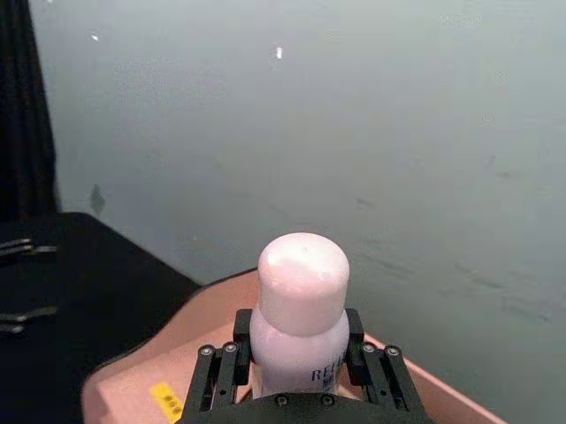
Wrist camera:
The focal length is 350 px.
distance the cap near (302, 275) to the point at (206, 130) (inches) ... 16.4
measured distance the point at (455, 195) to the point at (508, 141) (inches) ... 2.3
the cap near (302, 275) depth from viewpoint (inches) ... 4.7
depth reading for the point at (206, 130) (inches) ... 19.5
